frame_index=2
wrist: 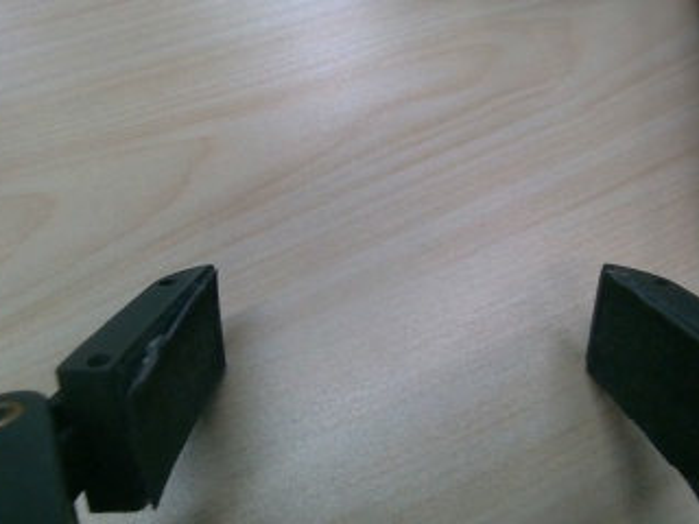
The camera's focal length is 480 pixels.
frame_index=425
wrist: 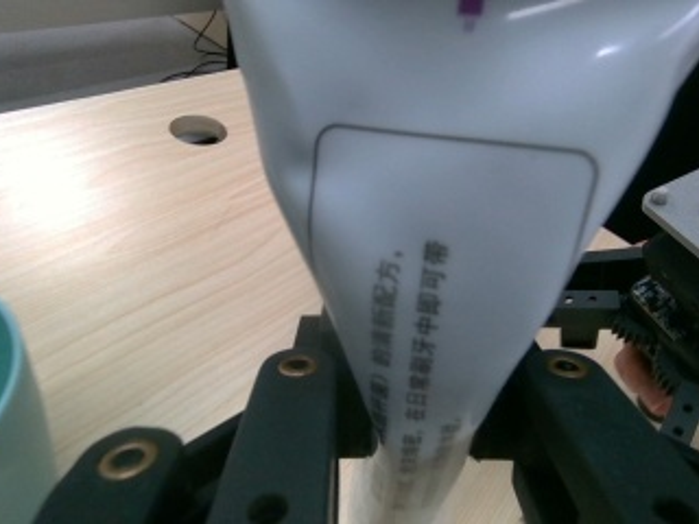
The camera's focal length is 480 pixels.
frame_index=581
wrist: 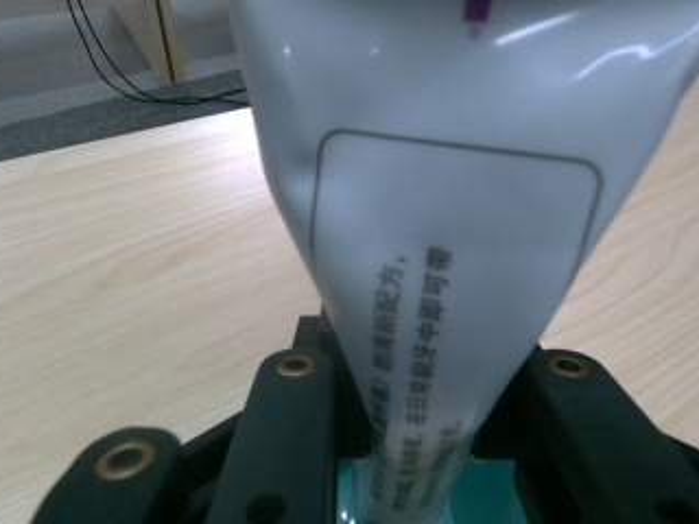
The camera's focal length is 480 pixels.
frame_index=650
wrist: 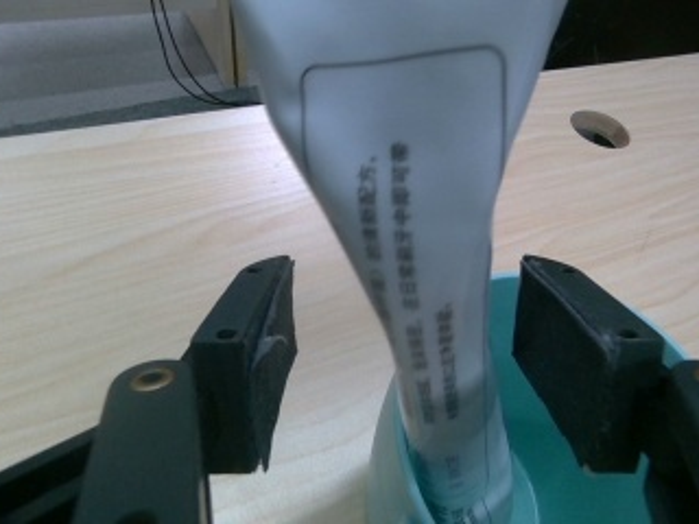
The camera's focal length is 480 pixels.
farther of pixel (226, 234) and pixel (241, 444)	pixel (226, 234)
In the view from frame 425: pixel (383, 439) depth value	7.7 centimeters
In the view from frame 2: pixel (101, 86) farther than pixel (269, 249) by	2.8 centimeters
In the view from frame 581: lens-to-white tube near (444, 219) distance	5.5 centimeters
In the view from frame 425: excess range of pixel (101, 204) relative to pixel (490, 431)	25.7 centimeters
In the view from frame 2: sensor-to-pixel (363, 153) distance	13.2 centimeters
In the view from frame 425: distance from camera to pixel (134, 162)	37.7 centimeters
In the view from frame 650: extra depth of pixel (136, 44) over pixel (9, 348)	125.5 centimeters
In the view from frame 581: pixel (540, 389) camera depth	6.9 centimeters
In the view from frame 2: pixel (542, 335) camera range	10.6 centimeters
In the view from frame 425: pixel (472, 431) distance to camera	7.6 centimeters
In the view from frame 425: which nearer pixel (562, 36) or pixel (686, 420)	pixel (562, 36)
